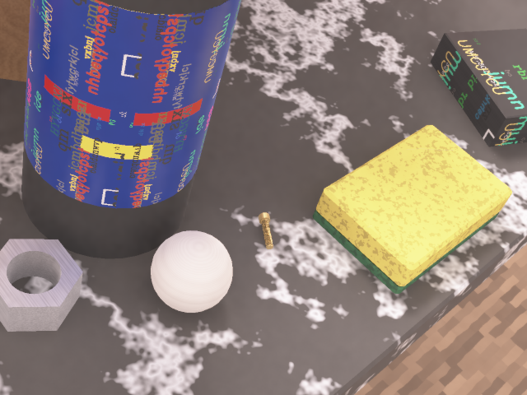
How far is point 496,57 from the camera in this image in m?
0.596

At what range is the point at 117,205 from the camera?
41.2cm

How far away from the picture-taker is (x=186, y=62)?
1.172ft

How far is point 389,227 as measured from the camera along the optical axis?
0.469 metres

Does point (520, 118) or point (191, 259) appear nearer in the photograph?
point (191, 259)

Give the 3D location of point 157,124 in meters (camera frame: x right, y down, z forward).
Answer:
(-0.046, -0.032, 0.378)

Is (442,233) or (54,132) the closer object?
(54,132)

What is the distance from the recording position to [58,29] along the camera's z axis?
0.348 meters

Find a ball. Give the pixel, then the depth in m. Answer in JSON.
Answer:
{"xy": [191, 271], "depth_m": 0.405}

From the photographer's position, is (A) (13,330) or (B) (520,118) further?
(B) (520,118)

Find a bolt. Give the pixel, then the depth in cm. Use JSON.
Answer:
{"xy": [266, 229], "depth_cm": 47.5}

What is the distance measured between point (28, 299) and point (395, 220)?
0.198 metres

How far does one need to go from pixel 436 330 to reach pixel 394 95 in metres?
0.841

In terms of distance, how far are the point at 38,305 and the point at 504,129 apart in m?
0.322

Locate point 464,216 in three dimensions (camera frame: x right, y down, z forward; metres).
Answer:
(0.112, 0.010, 0.489)

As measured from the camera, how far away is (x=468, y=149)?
0.568 metres

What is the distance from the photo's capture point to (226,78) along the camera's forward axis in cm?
55.7

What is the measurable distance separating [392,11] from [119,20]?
361 millimetres

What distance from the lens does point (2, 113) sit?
1.613 feet
